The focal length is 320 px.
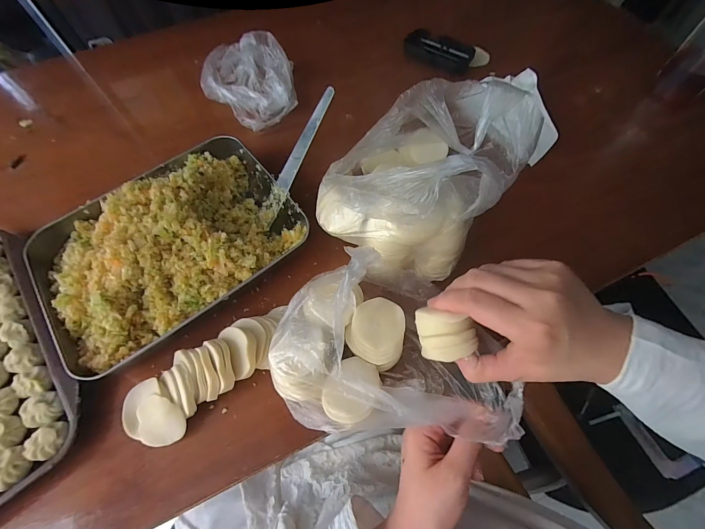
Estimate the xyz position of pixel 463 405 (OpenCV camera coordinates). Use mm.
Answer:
(98, 124, 282)

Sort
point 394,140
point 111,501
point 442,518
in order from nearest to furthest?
point 442,518 → point 111,501 → point 394,140

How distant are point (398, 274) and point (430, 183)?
0.117m

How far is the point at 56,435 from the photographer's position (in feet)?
0.926

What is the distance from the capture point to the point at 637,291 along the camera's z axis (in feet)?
2.393

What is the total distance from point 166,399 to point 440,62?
0.590 m

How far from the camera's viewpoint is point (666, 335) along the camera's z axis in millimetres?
228

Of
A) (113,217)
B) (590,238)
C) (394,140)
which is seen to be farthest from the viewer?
(590,238)

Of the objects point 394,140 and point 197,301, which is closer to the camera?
point 197,301

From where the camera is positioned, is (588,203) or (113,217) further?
(588,203)

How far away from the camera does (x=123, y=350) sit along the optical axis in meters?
0.293

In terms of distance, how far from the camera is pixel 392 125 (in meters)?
0.296

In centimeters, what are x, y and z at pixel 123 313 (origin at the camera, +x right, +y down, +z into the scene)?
(-21.3, 4.6, 29.8)

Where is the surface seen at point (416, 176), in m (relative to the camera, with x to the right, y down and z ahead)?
(0.040, -0.056, 0.202)

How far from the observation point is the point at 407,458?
0.279 metres

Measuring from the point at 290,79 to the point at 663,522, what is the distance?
160.8 centimetres

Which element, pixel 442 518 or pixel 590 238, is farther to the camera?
pixel 590 238

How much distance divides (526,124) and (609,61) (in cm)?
36.7

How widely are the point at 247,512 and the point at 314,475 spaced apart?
0.337 feet

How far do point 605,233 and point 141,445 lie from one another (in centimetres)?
56.6

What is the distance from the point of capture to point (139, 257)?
0.301 meters

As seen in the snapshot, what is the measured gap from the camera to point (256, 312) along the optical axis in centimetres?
34.6

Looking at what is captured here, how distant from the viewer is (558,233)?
445 mm
